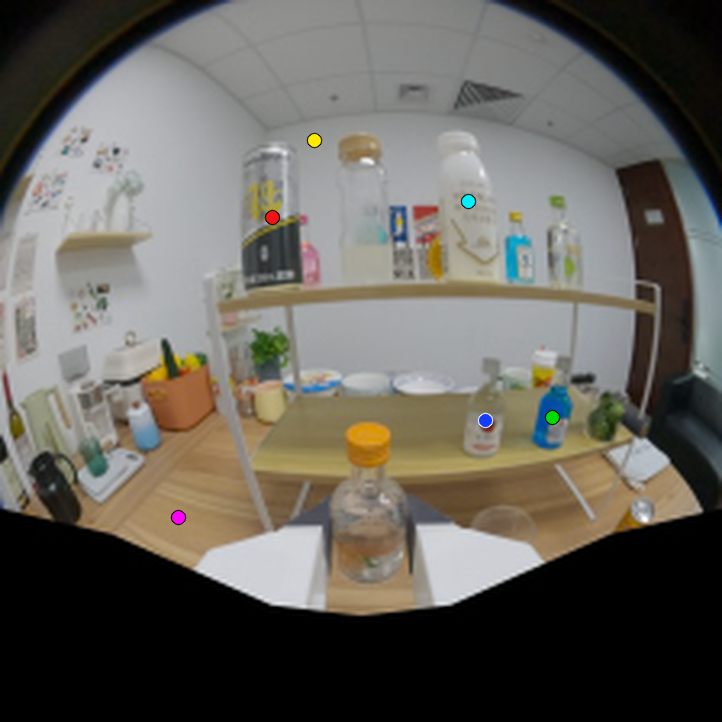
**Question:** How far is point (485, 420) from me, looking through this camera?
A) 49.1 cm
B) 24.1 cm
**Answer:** B)

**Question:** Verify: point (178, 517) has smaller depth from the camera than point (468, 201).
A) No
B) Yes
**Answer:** A)

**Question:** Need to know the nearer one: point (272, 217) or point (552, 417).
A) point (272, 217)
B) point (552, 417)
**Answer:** A)

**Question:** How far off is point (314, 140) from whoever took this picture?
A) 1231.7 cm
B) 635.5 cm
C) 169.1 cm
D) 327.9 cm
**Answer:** C)

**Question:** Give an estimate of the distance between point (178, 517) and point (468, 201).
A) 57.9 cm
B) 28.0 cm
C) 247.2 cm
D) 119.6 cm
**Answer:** A)

